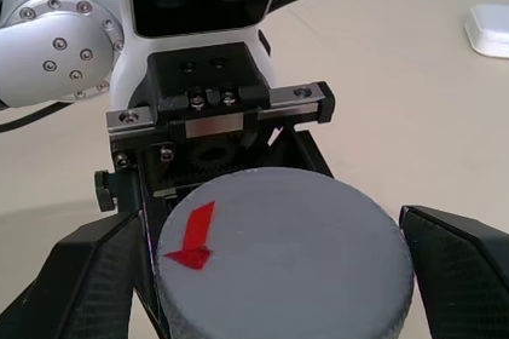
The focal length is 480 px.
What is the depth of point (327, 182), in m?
0.109
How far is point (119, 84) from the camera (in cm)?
17.8
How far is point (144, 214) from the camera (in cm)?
15.2
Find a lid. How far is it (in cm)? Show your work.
Location: (282, 262)
Opposite edges: (157, 279), (412, 279)
Size in pixels = 412 - 157 = 255 px
Actual size ≈ 4.6 cm
Depth = focal length * actual size / size in pixels = 480 * 4.6 / 255 = 8.7 cm
